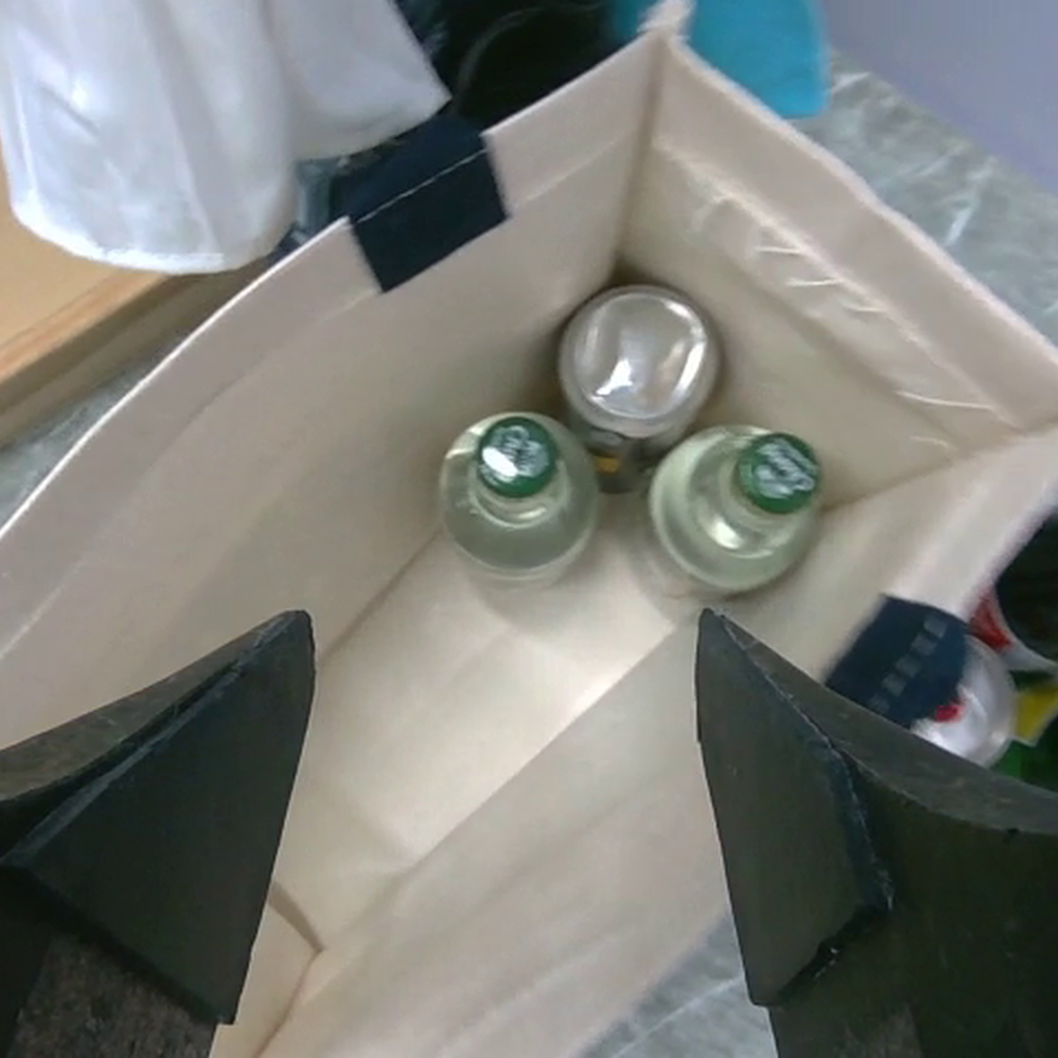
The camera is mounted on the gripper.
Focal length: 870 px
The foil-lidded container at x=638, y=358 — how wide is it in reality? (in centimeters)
5.7 cm
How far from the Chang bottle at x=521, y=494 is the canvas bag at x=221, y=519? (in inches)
3.6 in
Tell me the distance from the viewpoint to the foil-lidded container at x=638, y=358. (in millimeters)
305 mm
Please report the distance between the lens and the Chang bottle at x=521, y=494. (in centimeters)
28.0 cm
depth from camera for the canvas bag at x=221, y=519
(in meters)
0.261 m
